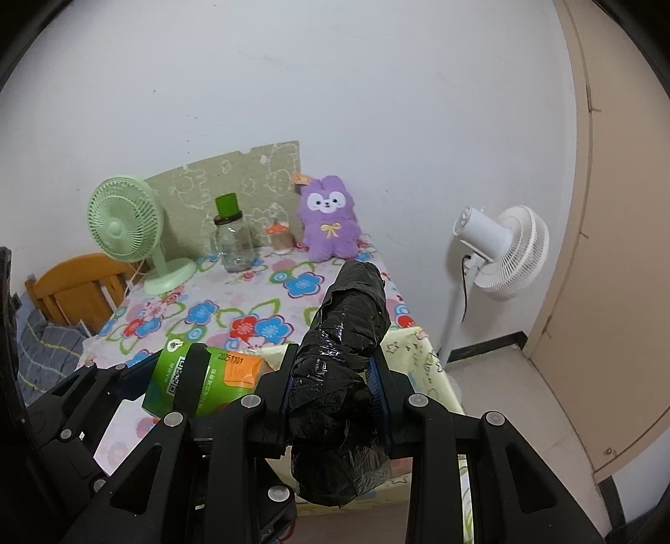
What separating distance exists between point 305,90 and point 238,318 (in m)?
0.561

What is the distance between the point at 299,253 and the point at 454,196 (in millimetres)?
494

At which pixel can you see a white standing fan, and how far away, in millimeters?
(503, 252), 572 millimeters

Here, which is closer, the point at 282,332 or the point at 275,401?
the point at 275,401

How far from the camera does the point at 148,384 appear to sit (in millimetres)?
116

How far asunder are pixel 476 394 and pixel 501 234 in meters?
0.788

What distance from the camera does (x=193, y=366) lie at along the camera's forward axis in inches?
4.69

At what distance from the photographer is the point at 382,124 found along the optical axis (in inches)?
22.41

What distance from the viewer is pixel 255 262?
0.626m

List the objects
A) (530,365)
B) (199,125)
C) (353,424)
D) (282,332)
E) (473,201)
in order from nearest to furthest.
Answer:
1. (353,424)
2. (282,332)
3. (199,125)
4. (473,201)
5. (530,365)

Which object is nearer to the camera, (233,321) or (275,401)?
(275,401)

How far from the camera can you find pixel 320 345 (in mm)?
89

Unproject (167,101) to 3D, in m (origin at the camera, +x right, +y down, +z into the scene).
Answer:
(-0.446, -0.500, 0.451)

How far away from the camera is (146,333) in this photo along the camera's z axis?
1.411 ft

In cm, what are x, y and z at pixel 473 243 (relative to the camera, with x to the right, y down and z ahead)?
(37.1, -11.4, 60.1)

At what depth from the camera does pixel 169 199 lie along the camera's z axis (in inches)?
23.87

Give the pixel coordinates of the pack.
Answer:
(197, 381)

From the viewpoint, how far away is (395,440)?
63 mm

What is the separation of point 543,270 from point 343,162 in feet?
3.202
